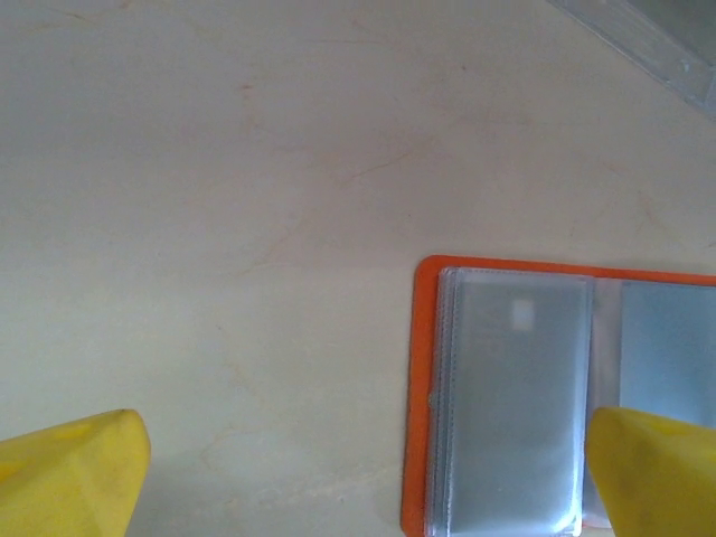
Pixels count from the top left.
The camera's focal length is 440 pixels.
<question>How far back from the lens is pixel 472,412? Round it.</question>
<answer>Approximately 16 cm.</answer>
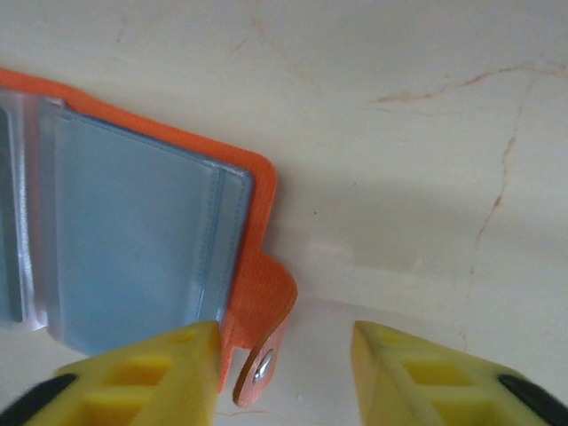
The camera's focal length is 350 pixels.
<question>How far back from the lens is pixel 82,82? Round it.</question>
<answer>Approximately 10 cm.</answer>
